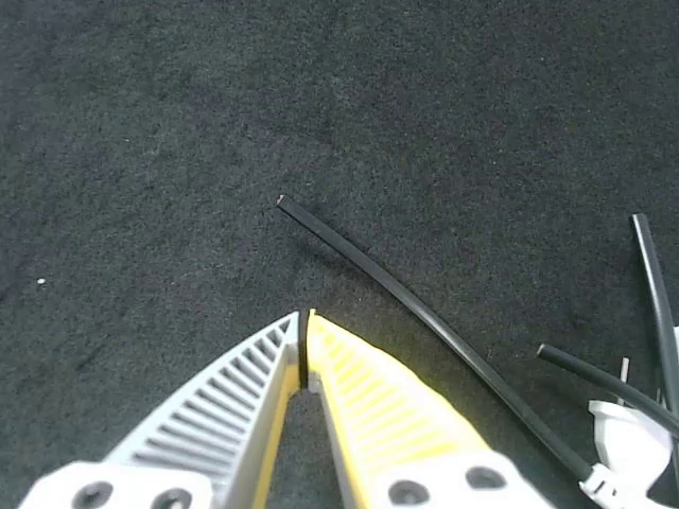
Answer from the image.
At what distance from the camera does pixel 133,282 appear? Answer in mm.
173 mm.

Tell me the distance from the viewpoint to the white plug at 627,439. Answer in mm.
141 mm.

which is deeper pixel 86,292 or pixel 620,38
Pixel 620,38.

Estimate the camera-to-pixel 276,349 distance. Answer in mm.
114 mm.

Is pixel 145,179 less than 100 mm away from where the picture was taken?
Nope.

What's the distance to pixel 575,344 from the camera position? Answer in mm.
164 mm.

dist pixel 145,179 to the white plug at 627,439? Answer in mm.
185 mm.

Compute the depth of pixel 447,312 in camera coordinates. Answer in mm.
168 mm.

